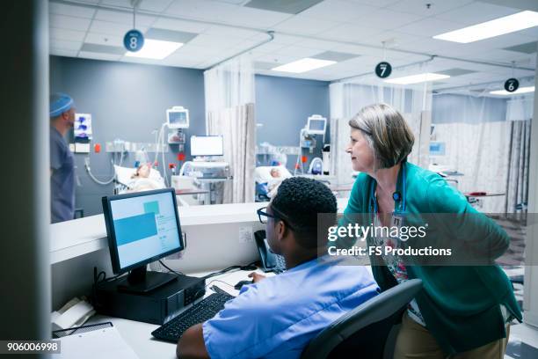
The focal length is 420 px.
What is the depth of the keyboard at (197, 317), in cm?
146.8
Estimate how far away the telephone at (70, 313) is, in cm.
146.1
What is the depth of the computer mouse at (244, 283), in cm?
185.9
